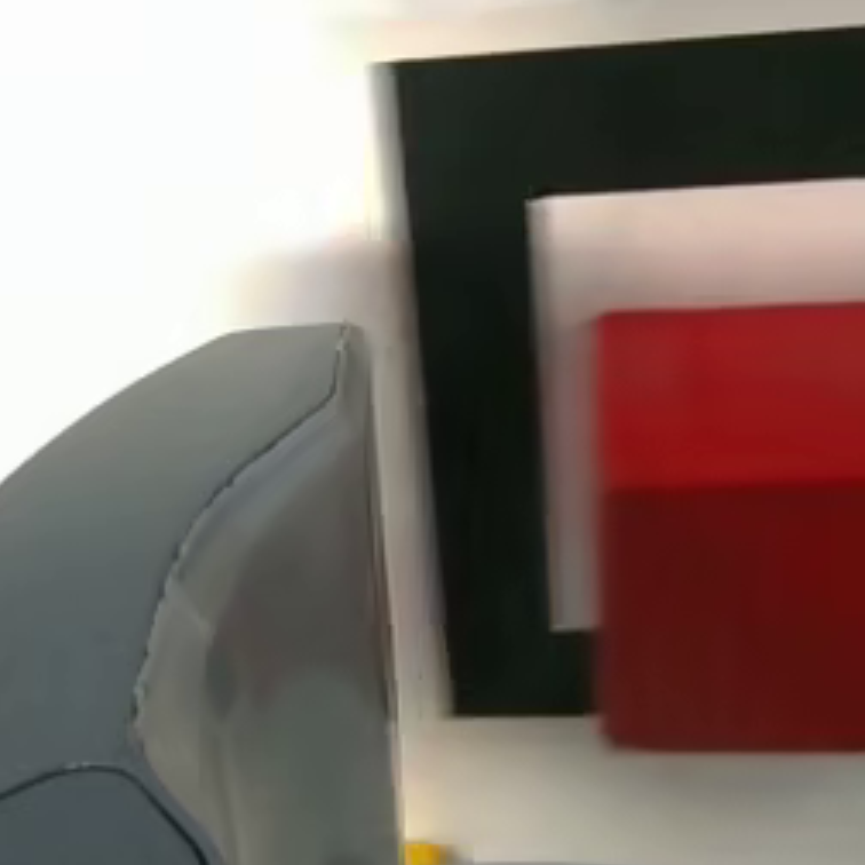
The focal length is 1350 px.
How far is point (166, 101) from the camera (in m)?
0.165
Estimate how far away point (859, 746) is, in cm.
16.1
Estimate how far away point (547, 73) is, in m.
0.158
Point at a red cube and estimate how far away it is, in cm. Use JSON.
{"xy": [787, 444], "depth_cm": 14.6}
